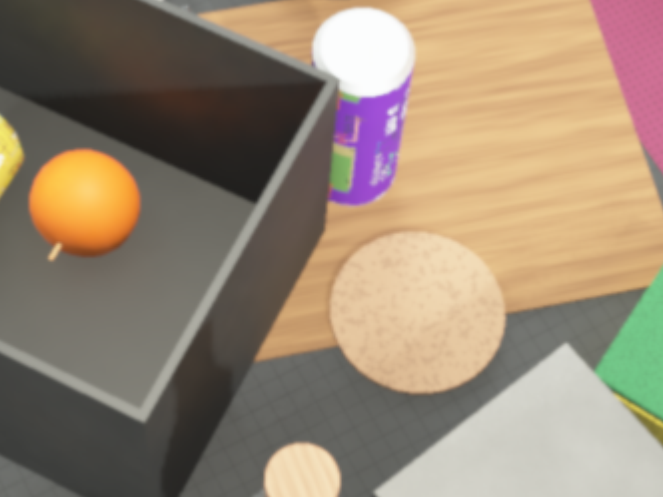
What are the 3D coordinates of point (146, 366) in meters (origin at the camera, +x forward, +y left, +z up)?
(0.995, 0.101, -0.064)

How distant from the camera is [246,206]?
3.414 ft

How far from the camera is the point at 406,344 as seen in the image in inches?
39.65

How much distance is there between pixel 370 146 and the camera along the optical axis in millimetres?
980

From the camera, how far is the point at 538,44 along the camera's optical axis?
1.101 meters

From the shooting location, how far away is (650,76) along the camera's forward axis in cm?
199.6

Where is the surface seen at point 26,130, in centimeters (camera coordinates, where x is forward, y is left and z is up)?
(105.5, 17.8, 6.9)

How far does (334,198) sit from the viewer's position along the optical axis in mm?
1038

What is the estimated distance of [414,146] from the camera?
1.066 metres

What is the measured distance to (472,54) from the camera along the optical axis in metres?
1.095

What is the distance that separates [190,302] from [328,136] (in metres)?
0.147
